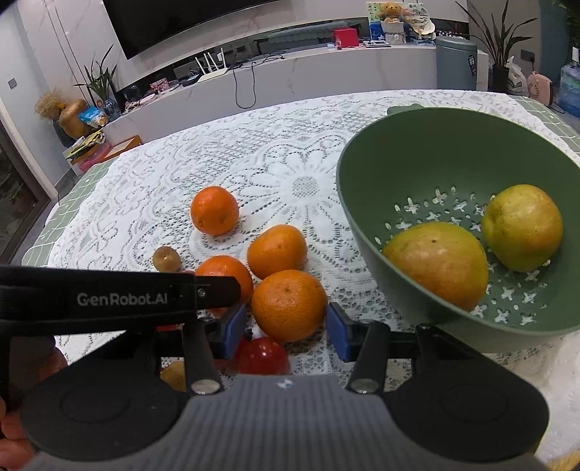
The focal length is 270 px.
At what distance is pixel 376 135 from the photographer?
7.23 inches

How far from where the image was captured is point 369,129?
179mm

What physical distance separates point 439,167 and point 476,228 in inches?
2.52

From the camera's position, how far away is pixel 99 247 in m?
0.317

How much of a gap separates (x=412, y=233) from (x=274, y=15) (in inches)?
73.49

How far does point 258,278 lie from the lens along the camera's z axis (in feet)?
0.651

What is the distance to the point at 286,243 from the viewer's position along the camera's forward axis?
0.618 feet

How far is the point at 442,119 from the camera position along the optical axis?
184 millimetres

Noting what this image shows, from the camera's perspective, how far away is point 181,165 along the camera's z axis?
15.76 inches

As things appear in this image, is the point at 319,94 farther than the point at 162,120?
No

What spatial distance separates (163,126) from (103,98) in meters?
0.681

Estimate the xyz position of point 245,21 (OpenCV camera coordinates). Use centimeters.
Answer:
(-26.2, -145.5, 132.0)

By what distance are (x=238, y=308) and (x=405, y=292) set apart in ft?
0.261

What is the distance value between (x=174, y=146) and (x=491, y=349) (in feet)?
1.784

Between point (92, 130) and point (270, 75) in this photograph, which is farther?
point (92, 130)

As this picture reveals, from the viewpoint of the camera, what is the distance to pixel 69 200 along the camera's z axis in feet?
1.637

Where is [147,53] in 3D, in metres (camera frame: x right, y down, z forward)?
(-1.026, -1.415, 1.449)

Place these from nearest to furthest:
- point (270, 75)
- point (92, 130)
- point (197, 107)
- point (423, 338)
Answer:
point (423, 338) < point (270, 75) < point (197, 107) < point (92, 130)

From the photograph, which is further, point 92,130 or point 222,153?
point 92,130

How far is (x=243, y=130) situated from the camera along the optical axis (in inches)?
16.97

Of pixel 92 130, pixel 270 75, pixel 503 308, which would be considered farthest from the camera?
pixel 92 130

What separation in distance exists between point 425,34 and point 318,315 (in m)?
1.915

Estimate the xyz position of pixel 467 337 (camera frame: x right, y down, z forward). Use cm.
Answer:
(7.8, 4.0, 9.2)
